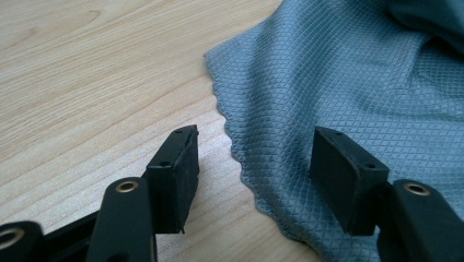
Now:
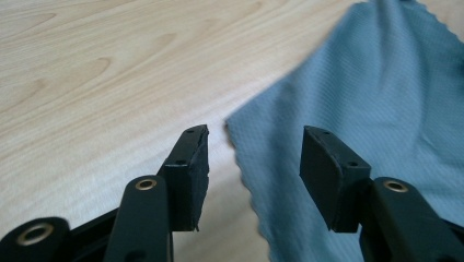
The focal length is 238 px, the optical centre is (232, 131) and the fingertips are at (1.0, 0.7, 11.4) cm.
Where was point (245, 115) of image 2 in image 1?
[225, 50]
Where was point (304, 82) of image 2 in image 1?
[284, 27]
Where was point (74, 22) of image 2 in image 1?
out of view
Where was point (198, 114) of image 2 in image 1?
[179, 51]
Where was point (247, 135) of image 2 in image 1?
[228, 69]
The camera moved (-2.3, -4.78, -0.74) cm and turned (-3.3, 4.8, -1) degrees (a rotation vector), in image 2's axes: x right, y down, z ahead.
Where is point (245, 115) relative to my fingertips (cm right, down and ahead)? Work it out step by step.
Match in image 1: (225, 50)
Lens distortion: small
Without the rotation = (225, 50) rotated by (3.3, -4.8, 1) degrees = (206, 34)
Parallax in y = 34 - 115 = -81 px
Pixels from centre = 34 - 131 = -97 px
Depth = (focal length * move down - pixels from centre * move ahead) / parallax = (238 * (-4.78) - (-97) * (-0.74)) / (-81) = (-1137.64 - 71.78) / (-81) = -1209.42 / (-81) = 14.9 cm
Right of the camera = (x - centre x) * depth / focal length = (245 - 232) * 14.9 / 238 = 0.8 cm
Down from the camera = (y - centre y) * depth / focal length = (115 - 131) * 14.9 / 238 = -1.0 cm
From the fingertips = (right, down, depth) - fingertips = (0.8, -1.0, 14.9) - (1.0, 0.7, 11.4) = (-0.2, -1.7, 3.5) cm
Would the fingertips close on that exact spot? no
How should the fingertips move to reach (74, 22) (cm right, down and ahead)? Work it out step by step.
Match in image 1: out of view, so can't triangulate
Estimated depth ~ 17.7 cm
Right of the camera = (x - centre x) * depth / focal length = (74 - 232) * 17.7 / 238 = -11.8 cm
Down from the camera = (y - centre y) * depth / focal length = (22 - 131) * 17.7 / 238 = -8.1 cm
From the fingertips = (right, down, depth) - fingertips = (-11.8, -8.1, 17.7) - (1.0, 0.7, 11.4) = (-12.8, -8.8, 6.3) cm
Would the fingertips close on that exact spot? no
